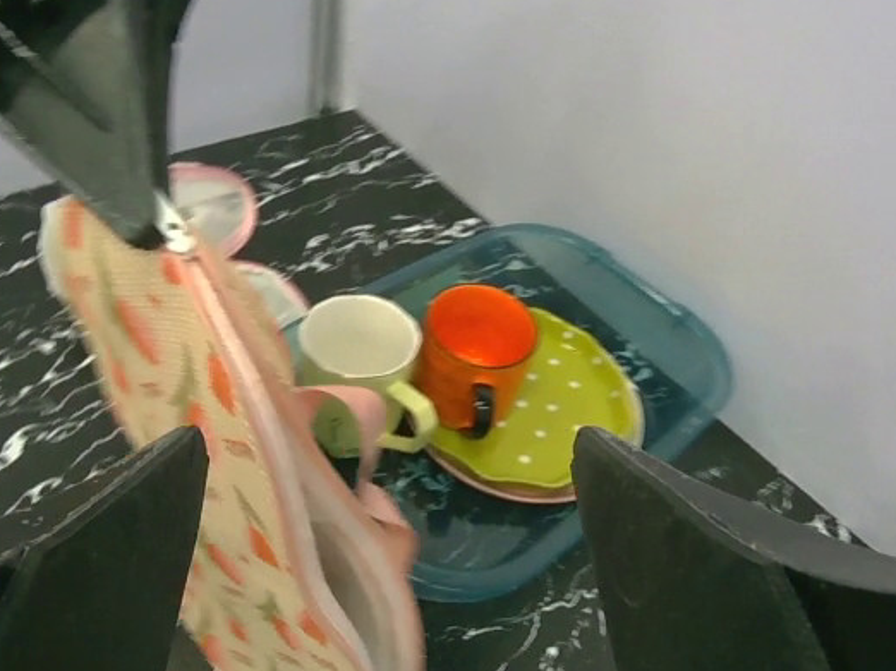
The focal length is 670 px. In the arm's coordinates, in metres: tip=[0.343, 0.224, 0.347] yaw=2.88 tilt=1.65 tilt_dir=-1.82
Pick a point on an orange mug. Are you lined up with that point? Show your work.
Orange mug: pixel (476, 347)
Going straight down, the gripper lands: below the picture
Error right in the picture ≈ 0.096 m
Error up in the picture ≈ 0.266 m
Picture right, in the arm's axes = (cos(yaw), sin(yaw)) = (cos(2.88), sin(2.88)) = (-0.966, 0.259)
Picture up, in the arm's axes = (-sin(yaw), cos(yaw)) = (-0.259, -0.966)
Move = error right × picture right + error up × picture up = 0.096 × (-0.966, 0.259) + 0.266 × (-0.259, -0.966) = (-0.162, -0.232) m
Goal = tip + move = (0.343, 0.224) + (-0.162, -0.232) = (0.181, -0.008) m
Length of the move = √((-0.162)² + (-0.232)²) = 0.283 m
Lined up (within 0.02 m)? 0.283 ≥ 0.02, so no
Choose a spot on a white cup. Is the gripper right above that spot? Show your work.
White cup: pixel (357, 354)
Going straight down, the gripper lands: below the picture
Error right in the picture ≈ 0.008 m
Error up in the picture ≈ 0.230 m
Picture right, in the arm's axes = (cos(yaw), sin(yaw)) = (cos(2.88), sin(2.88)) = (-0.966, 0.259)
Picture up, in the arm's axes = (-sin(yaw), cos(yaw)) = (-0.259, -0.966)
Move = error right × picture right + error up × picture up = 0.008 × (-0.966, 0.259) + 0.230 × (-0.259, -0.966) = (-0.067, -0.220) m
Goal = tip + move = (0.343, 0.224) + (-0.067, -0.220) = (0.276, 0.004) m
Length of the move = √((-0.067)² + (-0.220)²) = 0.230 m
Lined up (within 0.02 m)? 0.230 ≥ 0.02, so no
